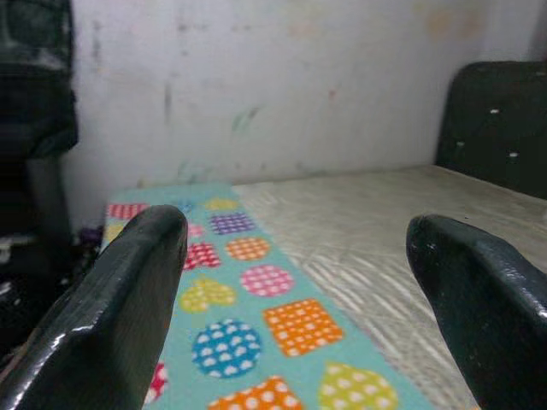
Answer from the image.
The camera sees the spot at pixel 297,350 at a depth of 60.8 centimetres.
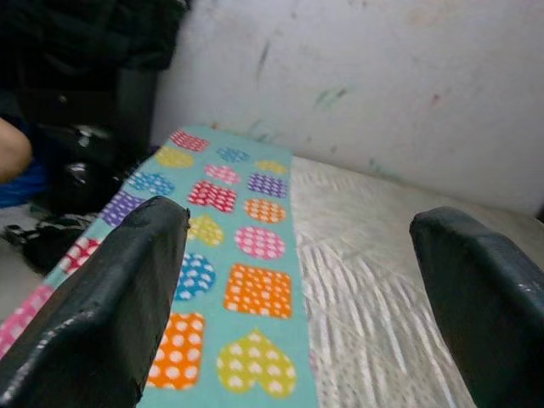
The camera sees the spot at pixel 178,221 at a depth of 8.9 centimetres.
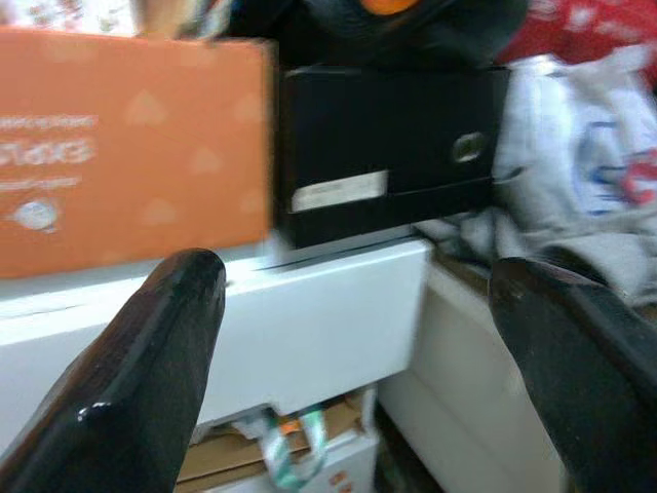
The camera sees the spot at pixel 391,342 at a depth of 42.9 centimetres.
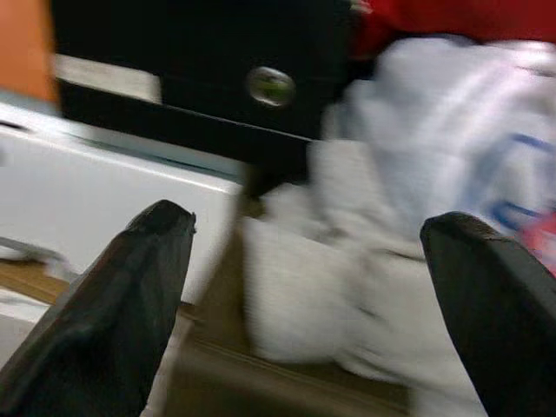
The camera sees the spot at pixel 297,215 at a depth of 27.3 centimetres.
